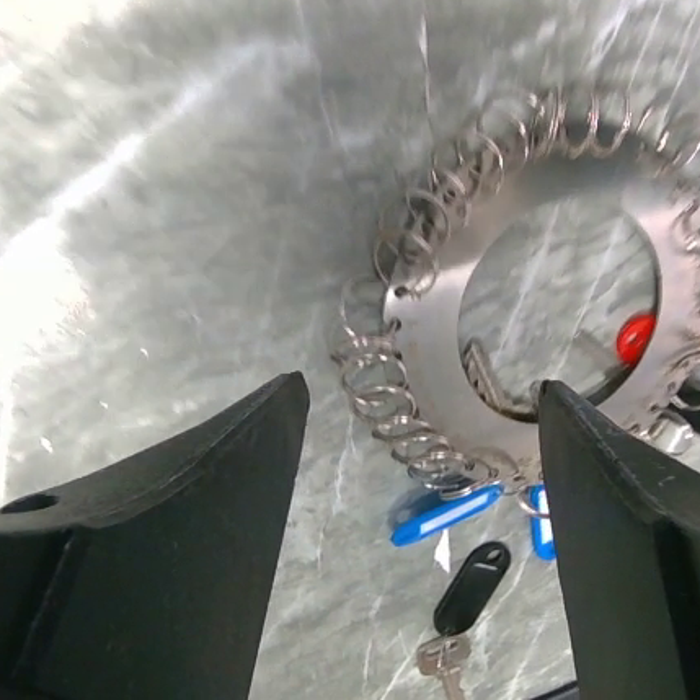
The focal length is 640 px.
**Question:** Find: distance between gripper tips and the silver key @ (441,658). (in metres) Just the number.
**Answer:** 0.194

